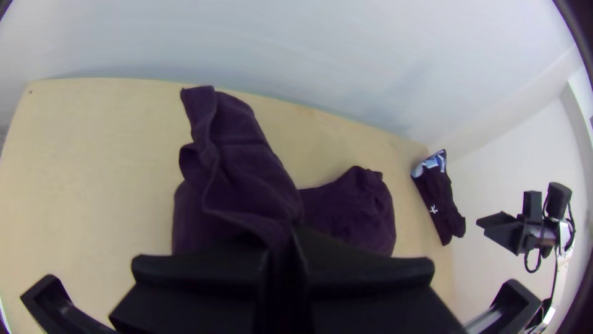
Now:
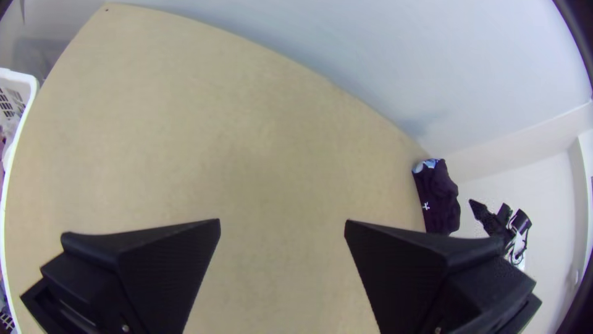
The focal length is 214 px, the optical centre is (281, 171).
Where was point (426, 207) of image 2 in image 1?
[434, 210]
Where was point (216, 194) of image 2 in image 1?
hidden
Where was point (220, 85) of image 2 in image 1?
[153, 155]
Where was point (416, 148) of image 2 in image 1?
[411, 148]
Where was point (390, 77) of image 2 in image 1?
[366, 77]
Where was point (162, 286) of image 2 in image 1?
on the gripper
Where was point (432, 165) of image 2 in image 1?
[433, 164]
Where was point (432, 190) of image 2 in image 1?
[437, 191]
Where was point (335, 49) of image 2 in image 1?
[290, 63]
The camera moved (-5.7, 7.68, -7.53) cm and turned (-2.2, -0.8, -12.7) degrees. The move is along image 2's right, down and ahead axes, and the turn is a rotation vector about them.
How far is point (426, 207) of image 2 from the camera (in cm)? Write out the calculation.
In image 1: (434, 210)
Lens distortion: too large to triangulate
Estimated depth ≈ 59.8 cm
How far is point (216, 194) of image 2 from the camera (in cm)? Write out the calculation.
In image 1: hidden, so can't triangulate
Estimated depth ≈ 28.7 cm
